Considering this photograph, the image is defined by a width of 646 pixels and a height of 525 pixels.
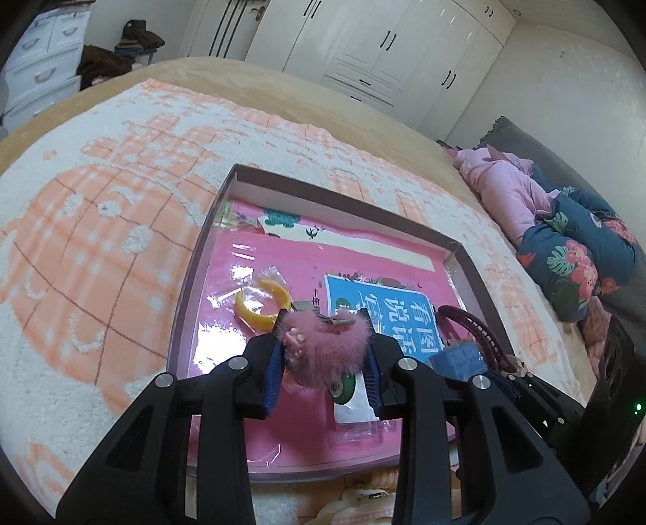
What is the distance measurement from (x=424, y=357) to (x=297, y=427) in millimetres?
130

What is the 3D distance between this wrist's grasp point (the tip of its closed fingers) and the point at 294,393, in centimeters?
5.1

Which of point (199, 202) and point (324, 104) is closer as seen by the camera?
point (199, 202)

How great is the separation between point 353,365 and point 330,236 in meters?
0.169

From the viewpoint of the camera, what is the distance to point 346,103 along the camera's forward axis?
1.042 m

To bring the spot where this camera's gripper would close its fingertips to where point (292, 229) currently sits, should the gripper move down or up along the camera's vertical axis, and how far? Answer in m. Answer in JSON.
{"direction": "up", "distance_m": 0.061}

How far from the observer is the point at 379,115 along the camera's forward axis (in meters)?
1.249

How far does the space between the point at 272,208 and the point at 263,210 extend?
0.033 feet

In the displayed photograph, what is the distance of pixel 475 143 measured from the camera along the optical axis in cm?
208.4

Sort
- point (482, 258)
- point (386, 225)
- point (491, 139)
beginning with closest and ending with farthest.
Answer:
point (386, 225), point (482, 258), point (491, 139)

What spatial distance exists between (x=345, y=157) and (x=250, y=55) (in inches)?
91.30

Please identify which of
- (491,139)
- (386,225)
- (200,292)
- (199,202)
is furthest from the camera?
(491,139)

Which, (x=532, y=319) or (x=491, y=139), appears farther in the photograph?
(x=491, y=139)

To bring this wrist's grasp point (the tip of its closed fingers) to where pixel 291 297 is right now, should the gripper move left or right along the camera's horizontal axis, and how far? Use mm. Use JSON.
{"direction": "left", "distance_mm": 23}

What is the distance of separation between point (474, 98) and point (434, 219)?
9.438ft

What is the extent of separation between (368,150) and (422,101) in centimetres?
238.8

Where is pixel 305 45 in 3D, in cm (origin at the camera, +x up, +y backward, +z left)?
(200.3, -172.1, 16.0)

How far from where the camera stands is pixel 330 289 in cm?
20.2

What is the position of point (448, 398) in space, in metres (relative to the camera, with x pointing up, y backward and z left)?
(-0.045, -0.062, -0.040)

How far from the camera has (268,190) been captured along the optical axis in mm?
228

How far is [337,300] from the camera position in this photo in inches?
7.71

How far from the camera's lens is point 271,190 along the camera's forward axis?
0.750 feet

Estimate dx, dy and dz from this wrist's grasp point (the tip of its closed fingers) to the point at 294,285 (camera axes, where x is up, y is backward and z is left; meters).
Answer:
(0.013, -0.061, 0.022)

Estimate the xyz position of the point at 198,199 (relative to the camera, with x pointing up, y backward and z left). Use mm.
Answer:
(54, -206, 116)

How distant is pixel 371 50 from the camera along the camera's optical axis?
1768 mm

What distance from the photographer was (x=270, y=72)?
103.0cm

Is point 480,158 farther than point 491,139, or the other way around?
point 491,139
